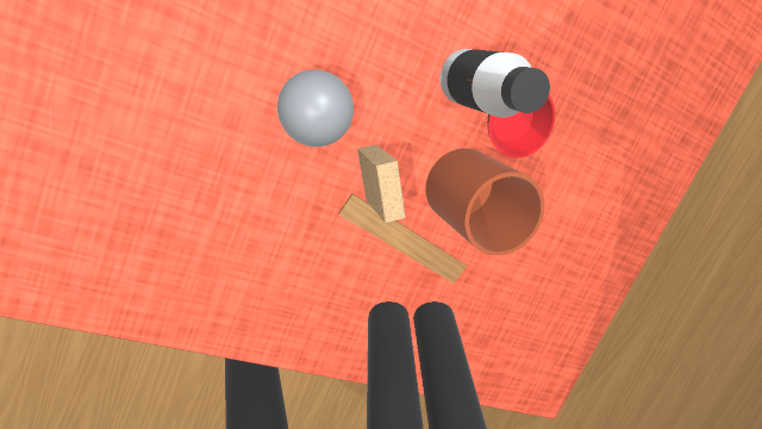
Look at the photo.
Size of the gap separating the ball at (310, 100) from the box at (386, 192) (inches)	1.0
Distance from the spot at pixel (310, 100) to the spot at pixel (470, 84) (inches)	4.7
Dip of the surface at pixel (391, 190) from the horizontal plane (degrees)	0
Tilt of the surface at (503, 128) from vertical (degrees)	90
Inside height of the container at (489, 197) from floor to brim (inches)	3.1
